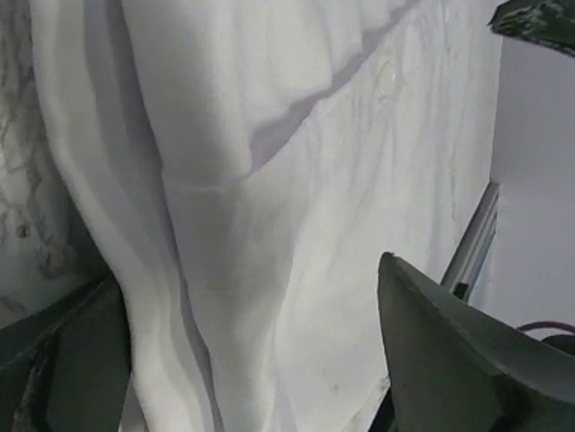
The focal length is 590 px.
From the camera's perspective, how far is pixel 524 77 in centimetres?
69.5

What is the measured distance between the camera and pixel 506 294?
85.1cm

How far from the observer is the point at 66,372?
0.094 metres

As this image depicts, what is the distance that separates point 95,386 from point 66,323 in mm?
20

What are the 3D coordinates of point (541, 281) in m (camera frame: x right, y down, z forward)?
(0.344, 0.088, 0.816)

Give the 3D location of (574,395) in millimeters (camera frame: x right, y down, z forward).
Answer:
(32, 20, 68)

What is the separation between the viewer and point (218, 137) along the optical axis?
14.4 cm

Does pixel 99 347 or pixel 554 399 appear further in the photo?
pixel 99 347

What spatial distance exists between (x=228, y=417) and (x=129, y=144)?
0.081 metres

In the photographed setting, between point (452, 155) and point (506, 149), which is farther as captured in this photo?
point (506, 149)

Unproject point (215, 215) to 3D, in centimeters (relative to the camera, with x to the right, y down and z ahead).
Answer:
(-1.8, 0.0, 14.9)

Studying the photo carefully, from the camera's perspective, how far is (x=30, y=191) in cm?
11.9

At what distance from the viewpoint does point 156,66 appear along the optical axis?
0.435ft

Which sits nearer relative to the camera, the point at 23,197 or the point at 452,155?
the point at 23,197

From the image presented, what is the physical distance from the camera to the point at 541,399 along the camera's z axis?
66 millimetres

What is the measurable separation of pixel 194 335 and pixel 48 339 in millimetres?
75

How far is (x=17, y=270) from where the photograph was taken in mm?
120

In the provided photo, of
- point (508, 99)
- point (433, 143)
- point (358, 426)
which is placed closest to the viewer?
point (358, 426)

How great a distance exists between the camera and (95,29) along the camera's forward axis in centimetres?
11.9

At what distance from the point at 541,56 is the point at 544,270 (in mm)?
294

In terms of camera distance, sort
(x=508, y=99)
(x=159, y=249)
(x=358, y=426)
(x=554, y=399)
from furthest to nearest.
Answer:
1. (x=508, y=99)
2. (x=358, y=426)
3. (x=159, y=249)
4. (x=554, y=399)

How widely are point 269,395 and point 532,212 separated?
0.686m
